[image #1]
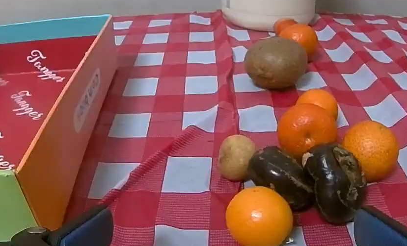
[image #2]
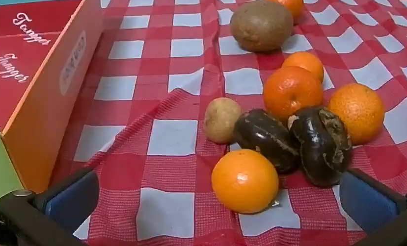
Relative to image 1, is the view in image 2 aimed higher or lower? Lower.
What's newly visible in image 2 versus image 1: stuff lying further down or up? Down.
